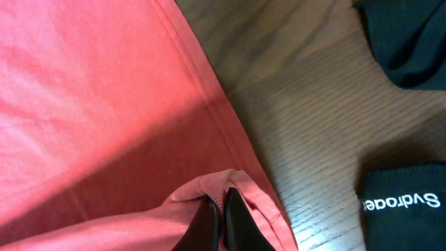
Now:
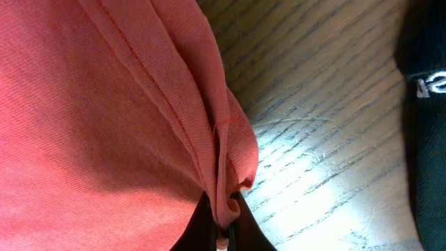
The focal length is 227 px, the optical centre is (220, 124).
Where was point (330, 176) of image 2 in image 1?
[324, 241]
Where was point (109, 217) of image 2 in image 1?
hidden
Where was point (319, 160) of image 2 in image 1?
[319, 231]
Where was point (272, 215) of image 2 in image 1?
out of view
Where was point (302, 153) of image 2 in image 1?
[310, 225]
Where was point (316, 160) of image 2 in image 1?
[317, 230]
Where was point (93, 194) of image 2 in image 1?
hidden
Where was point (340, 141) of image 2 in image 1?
[329, 223]
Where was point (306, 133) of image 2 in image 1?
[313, 215]
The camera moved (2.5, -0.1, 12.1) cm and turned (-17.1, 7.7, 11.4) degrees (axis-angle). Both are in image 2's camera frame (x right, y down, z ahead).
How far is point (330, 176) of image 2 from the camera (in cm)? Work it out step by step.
In image 1: (324, 241)
Lens distortion: small
With the camera's turn undone = (324, 241) rotated by (17.1, -7.7, -11.4) degrees = (294, 145)
Disparity in x = 294 - 330 = -36 px
Pixels from centre = 294 - 220 = 74 px
Depth = (focal length * move right - pixels from centre * move ahead) / disparity = (227 * 2.5 - 74 * 12.1) / (-36) = (567.5 - 895.4) / (-36) = -327.9 / (-36) = 9.1 cm
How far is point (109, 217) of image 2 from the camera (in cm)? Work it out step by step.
In image 1: hidden, so can't triangulate
Estimated depth: about 10.0 cm
